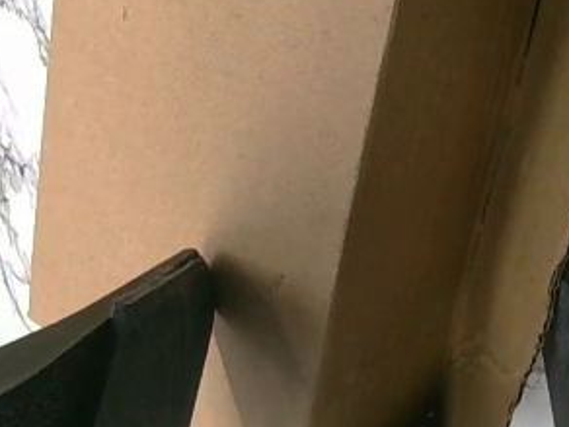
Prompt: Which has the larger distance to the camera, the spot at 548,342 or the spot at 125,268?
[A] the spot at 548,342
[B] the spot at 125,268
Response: B

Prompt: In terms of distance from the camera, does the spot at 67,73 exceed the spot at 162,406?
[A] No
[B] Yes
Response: B

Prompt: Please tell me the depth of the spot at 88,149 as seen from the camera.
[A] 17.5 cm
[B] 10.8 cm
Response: A

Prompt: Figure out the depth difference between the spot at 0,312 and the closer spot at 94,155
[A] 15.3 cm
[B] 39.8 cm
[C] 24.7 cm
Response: A

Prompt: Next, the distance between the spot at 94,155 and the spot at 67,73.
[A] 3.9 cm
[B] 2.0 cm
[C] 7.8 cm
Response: B

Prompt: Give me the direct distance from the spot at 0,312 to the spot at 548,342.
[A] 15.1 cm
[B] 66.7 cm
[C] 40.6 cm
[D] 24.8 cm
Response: D

